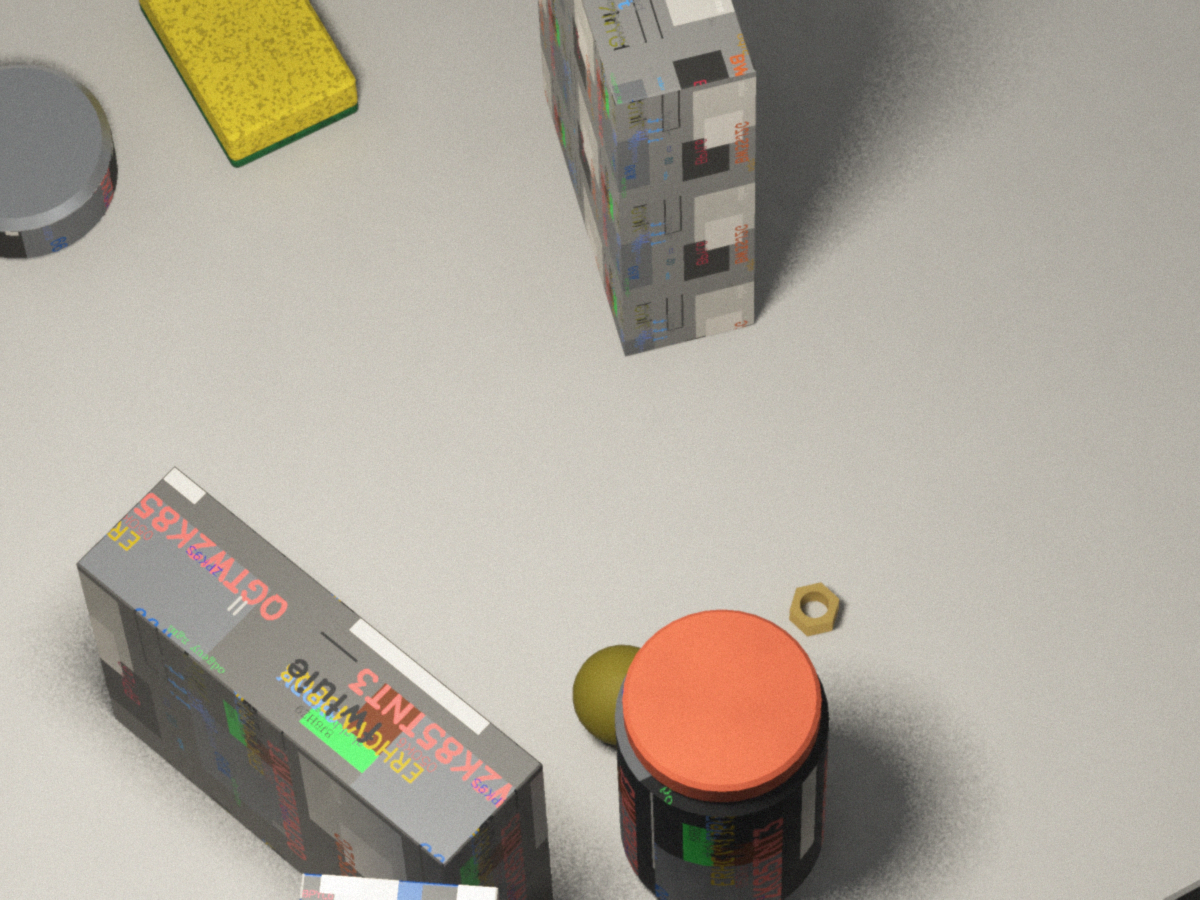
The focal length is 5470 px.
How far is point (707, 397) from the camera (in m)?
2.409
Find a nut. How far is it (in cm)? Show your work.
Position in the image: (814, 595)
Opposite edges: (806, 635), (821, 583)
Size in the image = sqrt((821 - 806)**2 + (635 - 583)**2) = 54 px
Real size ~ 2.4 cm
Depth = focal length * real size / size in the image = 5470 * 2.4 / 54 = 243.1 cm
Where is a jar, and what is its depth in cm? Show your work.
Position in the image: (722, 759)
Opposite edges: (616, 754), (827, 754)
Size in the image = 827 - 616 = 211 px
Real size ~ 8.5 cm
Depth = focal length * real size / size in the image = 5470 * 8.5 / 211 = 220.4 cm
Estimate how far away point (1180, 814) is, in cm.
231.7
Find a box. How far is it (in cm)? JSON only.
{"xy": [659, 158], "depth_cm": 226.7}
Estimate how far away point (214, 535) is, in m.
2.209
